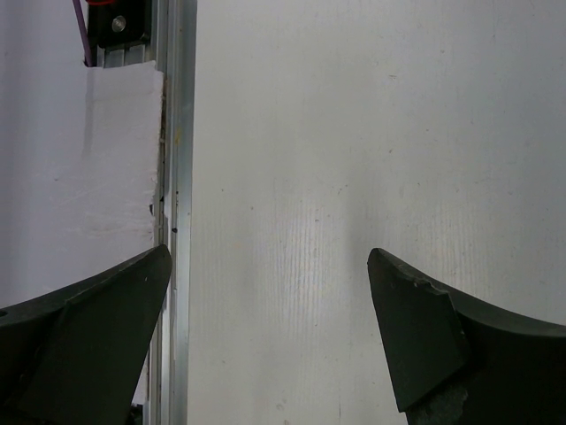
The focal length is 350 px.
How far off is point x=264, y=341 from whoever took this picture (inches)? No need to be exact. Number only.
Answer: 13
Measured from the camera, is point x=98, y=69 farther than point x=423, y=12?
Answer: yes
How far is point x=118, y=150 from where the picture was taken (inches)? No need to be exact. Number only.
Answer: 16
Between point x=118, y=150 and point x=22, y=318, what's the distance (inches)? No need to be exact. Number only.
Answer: 14
